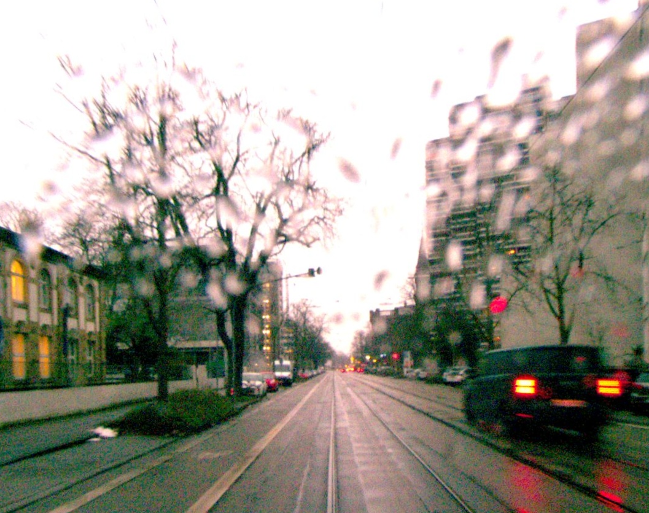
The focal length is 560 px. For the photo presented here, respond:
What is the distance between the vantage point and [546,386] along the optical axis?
31.0ft

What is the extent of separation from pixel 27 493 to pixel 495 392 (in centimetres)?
915

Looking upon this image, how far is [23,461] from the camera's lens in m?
10.4

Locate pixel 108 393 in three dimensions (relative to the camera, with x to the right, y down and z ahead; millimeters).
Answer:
(-8422, 5413, 21332)

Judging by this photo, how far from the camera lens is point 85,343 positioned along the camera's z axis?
33.4m

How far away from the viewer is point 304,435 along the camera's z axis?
13.5 m

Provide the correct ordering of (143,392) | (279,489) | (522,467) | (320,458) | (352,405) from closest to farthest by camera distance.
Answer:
(279,489)
(522,467)
(320,458)
(352,405)
(143,392)

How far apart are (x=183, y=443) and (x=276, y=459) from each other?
4511mm

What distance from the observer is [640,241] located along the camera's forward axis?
39.0m

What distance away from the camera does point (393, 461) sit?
940 cm

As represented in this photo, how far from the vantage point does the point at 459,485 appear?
7.38 metres

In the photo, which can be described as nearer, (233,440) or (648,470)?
(648,470)

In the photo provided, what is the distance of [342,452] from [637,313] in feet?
114

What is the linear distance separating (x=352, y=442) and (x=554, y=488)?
5780mm

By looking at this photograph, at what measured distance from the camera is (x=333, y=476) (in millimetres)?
8292

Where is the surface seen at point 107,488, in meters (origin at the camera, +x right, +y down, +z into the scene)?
(-3.36, 3.58, 8.13)

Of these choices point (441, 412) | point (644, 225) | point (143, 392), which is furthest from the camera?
point (644, 225)

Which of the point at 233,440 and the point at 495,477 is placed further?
the point at 233,440

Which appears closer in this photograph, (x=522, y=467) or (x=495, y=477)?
(x=495, y=477)

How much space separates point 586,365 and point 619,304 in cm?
3330

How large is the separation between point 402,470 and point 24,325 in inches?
946

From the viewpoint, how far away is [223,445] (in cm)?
1233

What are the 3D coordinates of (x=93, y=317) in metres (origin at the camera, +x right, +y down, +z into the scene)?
(-14.46, 4.05, 35.29)
